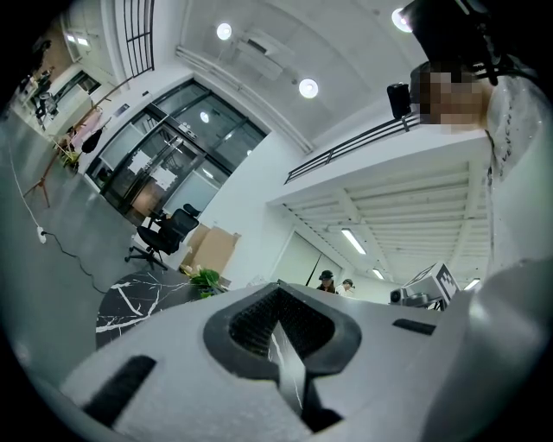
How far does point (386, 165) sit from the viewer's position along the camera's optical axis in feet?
3.694

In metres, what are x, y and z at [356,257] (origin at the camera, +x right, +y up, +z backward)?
(2.921, -1.391, -4.281)

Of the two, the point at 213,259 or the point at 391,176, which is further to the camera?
the point at 213,259

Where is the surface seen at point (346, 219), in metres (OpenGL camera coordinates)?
(1.608, 0.008, -2.797)

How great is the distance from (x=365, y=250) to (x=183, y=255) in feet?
13.352

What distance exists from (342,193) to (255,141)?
10.693 feet

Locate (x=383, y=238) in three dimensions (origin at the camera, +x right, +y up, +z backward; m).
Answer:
(2.578, -0.455, -2.647)

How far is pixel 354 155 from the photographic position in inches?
63.23

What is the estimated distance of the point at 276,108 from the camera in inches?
133.14

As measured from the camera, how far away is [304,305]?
74 millimetres

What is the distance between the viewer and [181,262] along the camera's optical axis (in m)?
2.077

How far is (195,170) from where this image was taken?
2990 mm

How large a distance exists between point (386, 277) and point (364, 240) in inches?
111.63

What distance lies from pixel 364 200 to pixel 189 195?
3885mm

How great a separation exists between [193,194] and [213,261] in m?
1.748

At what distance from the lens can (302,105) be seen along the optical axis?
2.991 m

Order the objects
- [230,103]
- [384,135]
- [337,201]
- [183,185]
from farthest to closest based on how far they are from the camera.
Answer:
[230,103] → [183,185] → [337,201] → [384,135]

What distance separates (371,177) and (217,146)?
374.4 centimetres

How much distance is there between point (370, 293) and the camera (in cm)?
422.9

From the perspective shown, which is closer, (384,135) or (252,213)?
(384,135)

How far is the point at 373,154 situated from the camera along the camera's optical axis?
4.289ft

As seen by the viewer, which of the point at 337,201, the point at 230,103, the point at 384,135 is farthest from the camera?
the point at 230,103

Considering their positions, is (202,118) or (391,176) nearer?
(391,176)
